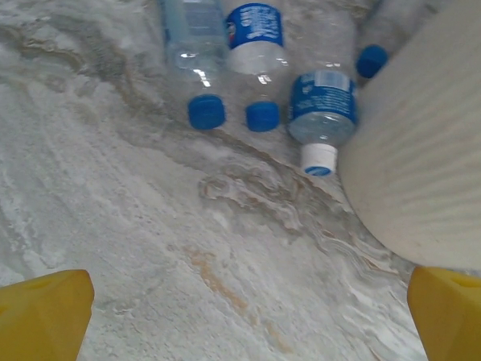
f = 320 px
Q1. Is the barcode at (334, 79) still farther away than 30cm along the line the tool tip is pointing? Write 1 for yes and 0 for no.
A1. 0

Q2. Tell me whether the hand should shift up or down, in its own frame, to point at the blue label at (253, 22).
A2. Up

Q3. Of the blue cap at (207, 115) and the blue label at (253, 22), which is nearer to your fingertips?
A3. The blue cap

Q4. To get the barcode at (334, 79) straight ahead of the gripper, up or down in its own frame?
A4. Up

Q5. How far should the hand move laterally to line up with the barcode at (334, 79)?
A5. Right 7.7cm

